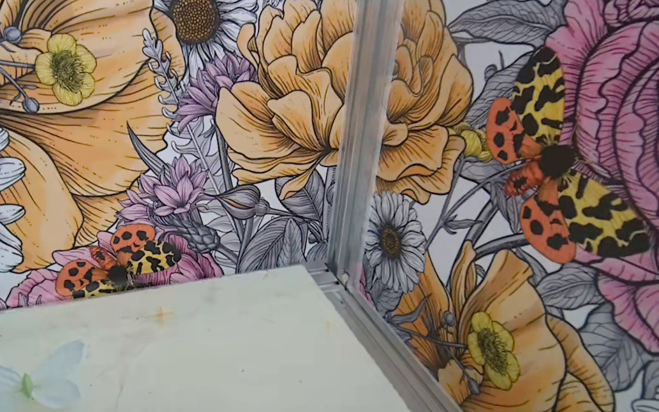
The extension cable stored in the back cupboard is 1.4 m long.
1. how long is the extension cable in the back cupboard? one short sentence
The extension cable is 1.4 m long.
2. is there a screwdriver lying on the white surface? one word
No
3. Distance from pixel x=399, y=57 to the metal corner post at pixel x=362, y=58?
approx. 0.042 metres
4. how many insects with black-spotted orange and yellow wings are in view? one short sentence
There are two of them.
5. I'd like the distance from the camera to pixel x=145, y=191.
approx. 0.483 metres
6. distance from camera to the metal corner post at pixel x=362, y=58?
approx. 0.526 metres
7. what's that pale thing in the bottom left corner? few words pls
A pale butterfly shape with a green body
